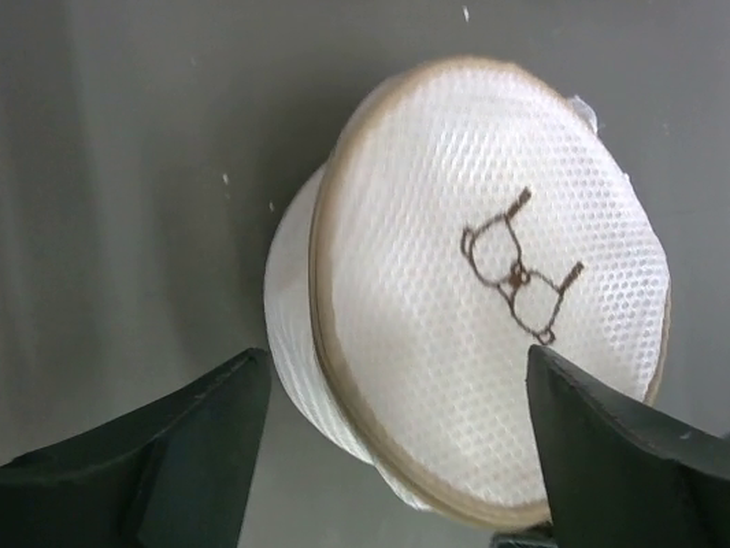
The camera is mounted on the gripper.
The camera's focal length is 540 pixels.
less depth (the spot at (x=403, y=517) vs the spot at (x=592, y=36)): The spot at (x=403, y=517)
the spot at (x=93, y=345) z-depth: 192 millimetres
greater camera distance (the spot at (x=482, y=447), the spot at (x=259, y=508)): The spot at (x=259, y=508)
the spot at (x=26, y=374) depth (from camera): 182 millimetres
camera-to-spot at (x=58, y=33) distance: 187 millimetres
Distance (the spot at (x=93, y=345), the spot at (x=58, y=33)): 107 millimetres
